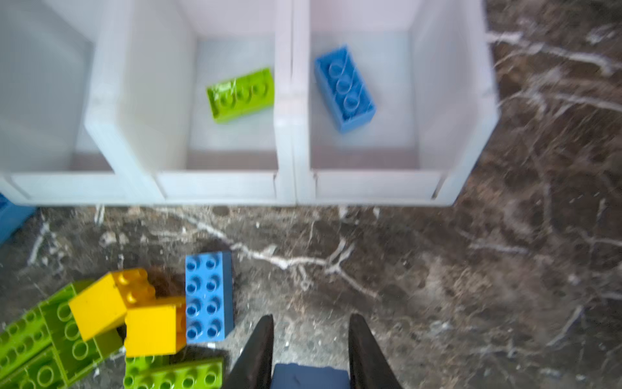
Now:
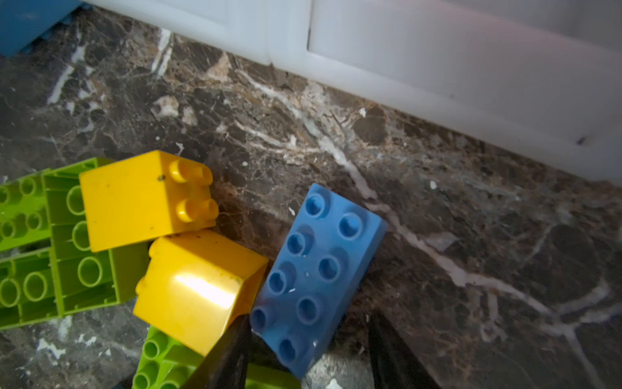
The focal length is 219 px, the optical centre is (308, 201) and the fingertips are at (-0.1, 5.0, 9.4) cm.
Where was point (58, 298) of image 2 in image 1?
[63, 375]
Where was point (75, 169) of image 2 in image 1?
[61, 296]
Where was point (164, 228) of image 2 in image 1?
[122, 310]
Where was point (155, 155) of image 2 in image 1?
[109, 276]
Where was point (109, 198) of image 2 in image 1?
[88, 307]
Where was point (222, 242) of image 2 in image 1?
[156, 301]
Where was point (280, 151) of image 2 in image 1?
[178, 238]
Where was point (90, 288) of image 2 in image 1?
[82, 360]
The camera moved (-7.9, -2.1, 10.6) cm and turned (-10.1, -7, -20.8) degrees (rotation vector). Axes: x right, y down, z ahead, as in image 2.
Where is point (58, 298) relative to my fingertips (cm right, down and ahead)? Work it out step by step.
Same point in image 1: (63, 375)
Lens distortion: small, but non-square pixels can throw off triangulation
Estimated depth ~ 10.3 cm
Right of the camera ~ -11.8 cm
Down from the camera ~ 4.3 cm
Offset = (right, down, depth) - fingertips = (-11.8, 4.3, 10.3) - (-0.1, 5.0, 9.4) = (-11.7, -0.7, 0.9) cm
Would the fingertips close on that exact spot? no
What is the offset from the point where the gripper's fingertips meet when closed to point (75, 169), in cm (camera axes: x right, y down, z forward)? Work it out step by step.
Same point in image 1: (61, 296)
Lens distortion: small
Corrected for the turn = (61, 296) rotated by (10.1, 7, 20.8) degrees = (111, 171)
Parallax in x = 111 - 75 = 36 px
Pixels from centre = 111 - 308 = -197 px
Depth = (focal length * move right - pixels from centre * move ahead) / parallax = (219 * (-7.9) - (-197) * 10.6) / 36 = (-1730.1 - (-2088.2)) / 36 = 358.1 / 36 = 9.9 cm
Right of the camera = (x - centre x) * depth / focal length = (75 - 308) * 9.9 / 219 = -10.5 cm
Down from the camera = (y - centre y) * depth / focal length = (169 - 201) * 9.9 / 219 = -1.4 cm
Offset = (right, down, depth) - fingertips = (-10.5, -1.4, 9.9) - (-0.1, 5.0, 9.4) = (-10.4, -6.4, 0.5) cm
Would the fingertips close on that exact spot? no
